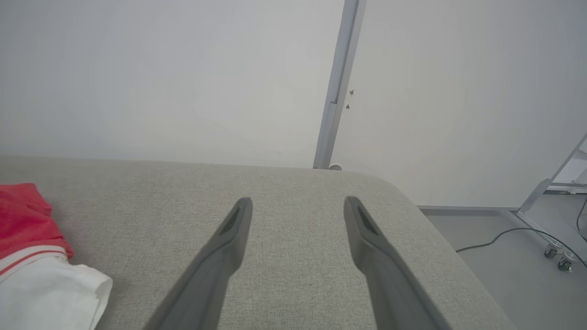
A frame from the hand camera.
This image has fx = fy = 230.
Point (332, 87) has a depth from the camera of 59 centimeters.
The segment joining point (332, 87) and point (271, 45) has a length of 19 centimeters.
Point (220, 129) appears at a camera distance of 57 centimeters.
Comparing point (271, 45) with point (441, 30), the nearer to the camera is point (271, 45).
